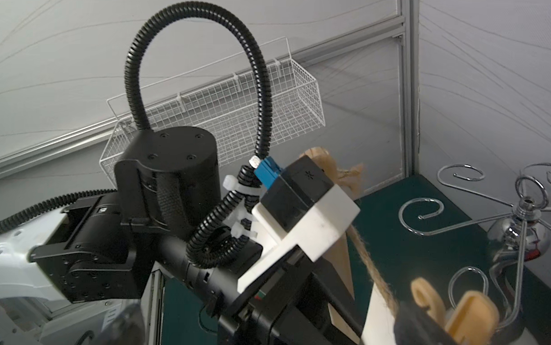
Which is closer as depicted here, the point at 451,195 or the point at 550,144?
the point at 550,144

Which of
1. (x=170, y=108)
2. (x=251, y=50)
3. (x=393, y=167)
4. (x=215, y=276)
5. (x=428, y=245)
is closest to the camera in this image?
(x=251, y=50)

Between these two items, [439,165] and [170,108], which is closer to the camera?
[170,108]

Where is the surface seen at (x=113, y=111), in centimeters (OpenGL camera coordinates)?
(-30.5, 10.8, -55.3)

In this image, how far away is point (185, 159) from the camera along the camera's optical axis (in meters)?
0.207

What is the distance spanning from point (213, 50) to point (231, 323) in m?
0.490

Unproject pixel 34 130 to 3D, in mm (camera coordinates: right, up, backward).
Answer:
(-446, 73, -541)

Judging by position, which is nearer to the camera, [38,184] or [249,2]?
[249,2]

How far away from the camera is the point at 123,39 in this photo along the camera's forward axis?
508 mm

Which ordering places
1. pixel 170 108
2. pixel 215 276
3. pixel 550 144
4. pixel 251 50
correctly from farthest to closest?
pixel 170 108, pixel 550 144, pixel 215 276, pixel 251 50

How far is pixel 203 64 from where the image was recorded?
1.866 feet

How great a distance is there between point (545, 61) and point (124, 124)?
680 mm

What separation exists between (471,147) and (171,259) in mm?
622

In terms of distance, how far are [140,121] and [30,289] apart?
0.172 metres

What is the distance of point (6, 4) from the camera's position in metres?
0.438

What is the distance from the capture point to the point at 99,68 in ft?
1.707

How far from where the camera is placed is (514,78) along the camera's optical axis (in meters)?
0.475

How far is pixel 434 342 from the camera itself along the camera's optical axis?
2.92 inches

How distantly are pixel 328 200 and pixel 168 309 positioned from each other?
0.679 meters

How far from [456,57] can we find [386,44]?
0.469ft

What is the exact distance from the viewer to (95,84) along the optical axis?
0.531 metres

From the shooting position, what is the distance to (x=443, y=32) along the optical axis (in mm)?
573

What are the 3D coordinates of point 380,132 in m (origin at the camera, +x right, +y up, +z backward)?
(0.262, 0.096, -0.767)
